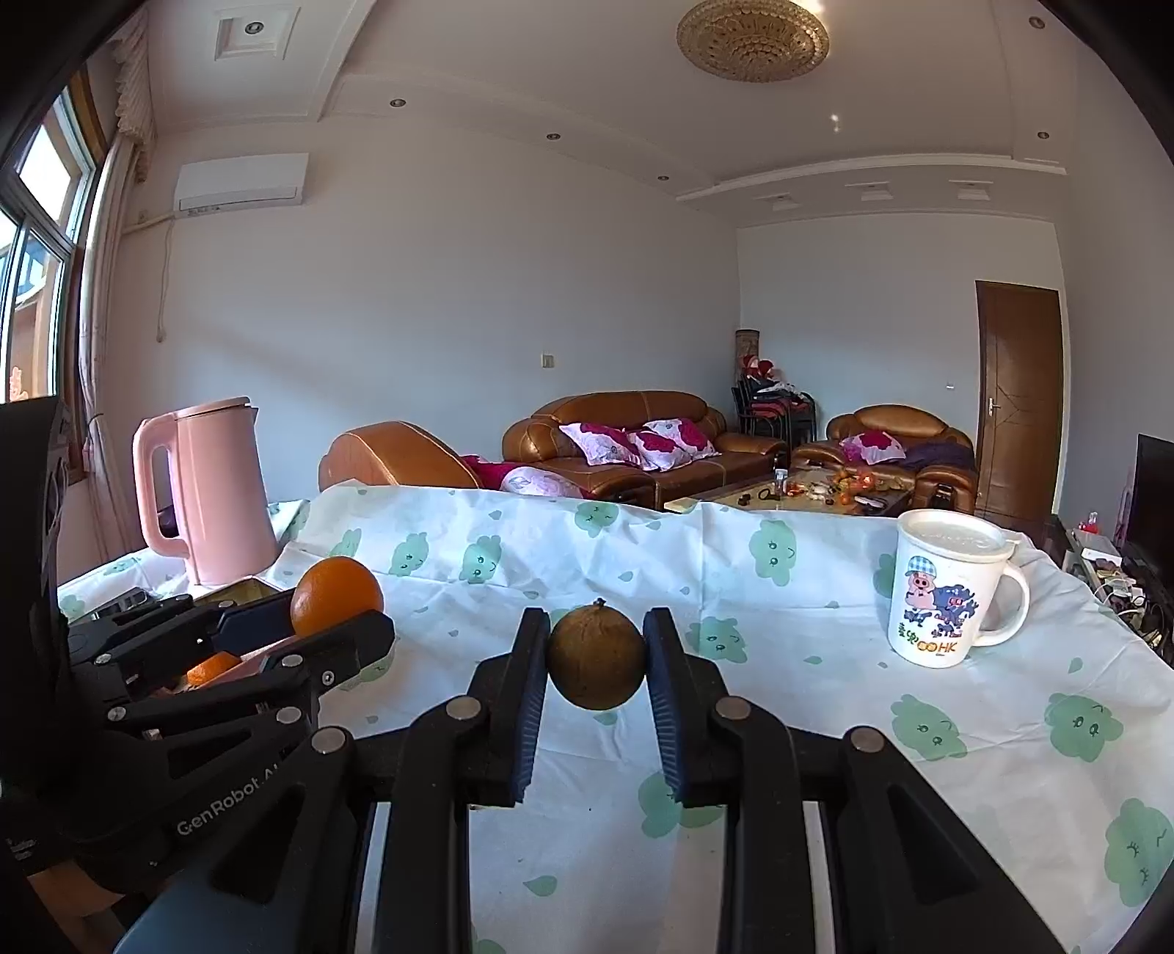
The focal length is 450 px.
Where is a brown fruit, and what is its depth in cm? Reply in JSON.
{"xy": [595, 654], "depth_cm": 10.4}
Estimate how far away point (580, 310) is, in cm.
316.2
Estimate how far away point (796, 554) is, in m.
0.377
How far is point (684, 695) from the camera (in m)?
0.080
